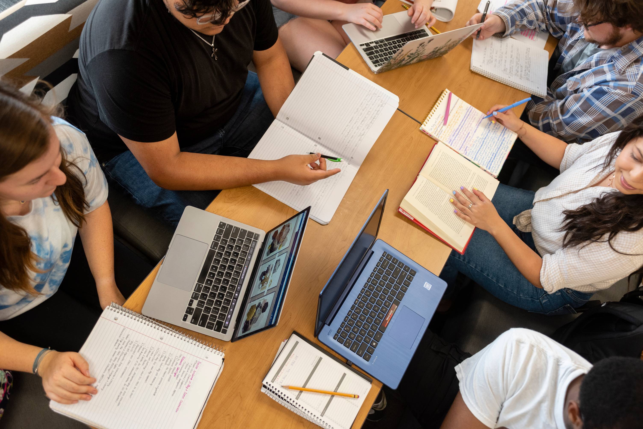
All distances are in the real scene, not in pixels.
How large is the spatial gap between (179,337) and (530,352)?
2.82 ft

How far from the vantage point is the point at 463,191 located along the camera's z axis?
1.27 m

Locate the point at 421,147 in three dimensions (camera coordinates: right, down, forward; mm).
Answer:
(348, -233, 1340)

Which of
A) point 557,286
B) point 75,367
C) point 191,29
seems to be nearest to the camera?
point 75,367

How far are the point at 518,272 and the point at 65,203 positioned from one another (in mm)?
1478

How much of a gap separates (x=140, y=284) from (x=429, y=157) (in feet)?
3.17

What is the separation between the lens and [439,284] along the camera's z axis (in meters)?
1.12

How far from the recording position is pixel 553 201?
1374mm

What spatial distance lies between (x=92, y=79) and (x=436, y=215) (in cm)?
103

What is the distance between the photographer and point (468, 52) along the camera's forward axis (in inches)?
62.6

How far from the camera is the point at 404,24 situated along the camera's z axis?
1.56m

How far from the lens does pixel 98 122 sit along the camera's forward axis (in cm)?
127

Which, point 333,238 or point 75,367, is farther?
point 333,238

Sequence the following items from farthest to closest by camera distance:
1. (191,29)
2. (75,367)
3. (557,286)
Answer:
(557,286)
(191,29)
(75,367)

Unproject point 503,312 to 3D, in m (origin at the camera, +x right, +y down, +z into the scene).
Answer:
(0.69, 0.37, 1.44)

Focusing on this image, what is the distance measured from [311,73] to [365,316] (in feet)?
2.63

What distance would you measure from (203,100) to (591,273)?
1.30m

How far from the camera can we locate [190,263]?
1023 millimetres

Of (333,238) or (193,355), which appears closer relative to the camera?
(193,355)

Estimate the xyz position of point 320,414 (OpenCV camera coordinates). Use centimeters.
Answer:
(0, 49, 93)

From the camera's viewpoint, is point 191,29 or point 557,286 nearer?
point 191,29

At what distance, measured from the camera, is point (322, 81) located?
1286 millimetres

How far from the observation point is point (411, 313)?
109cm
